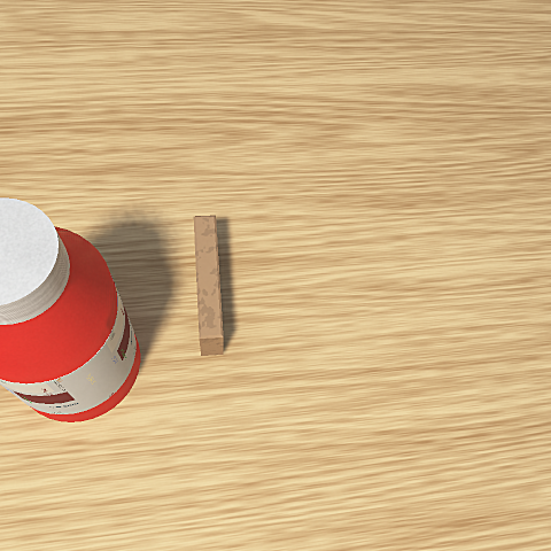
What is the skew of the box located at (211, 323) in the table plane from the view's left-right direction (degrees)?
85

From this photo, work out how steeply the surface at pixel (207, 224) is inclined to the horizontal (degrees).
0

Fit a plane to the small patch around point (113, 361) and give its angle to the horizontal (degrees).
90

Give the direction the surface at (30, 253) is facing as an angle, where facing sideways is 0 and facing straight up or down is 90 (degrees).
90

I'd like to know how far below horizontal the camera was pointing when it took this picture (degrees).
66

